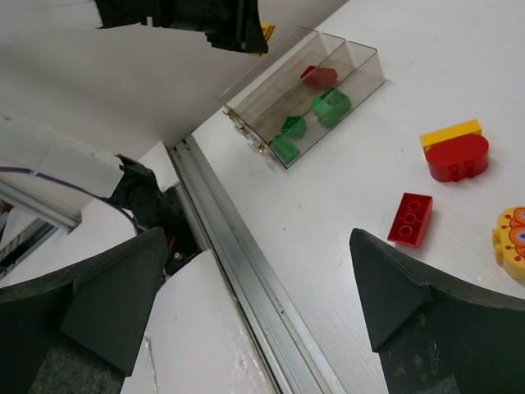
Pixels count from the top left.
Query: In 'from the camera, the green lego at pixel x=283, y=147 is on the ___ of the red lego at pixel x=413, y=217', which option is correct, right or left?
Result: left
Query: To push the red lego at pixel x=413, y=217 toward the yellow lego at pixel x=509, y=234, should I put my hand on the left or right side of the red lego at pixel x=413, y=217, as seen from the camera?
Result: left
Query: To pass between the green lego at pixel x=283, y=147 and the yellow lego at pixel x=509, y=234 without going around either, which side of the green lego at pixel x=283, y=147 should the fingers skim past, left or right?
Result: right
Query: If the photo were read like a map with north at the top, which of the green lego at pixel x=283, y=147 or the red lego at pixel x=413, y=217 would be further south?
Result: the red lego
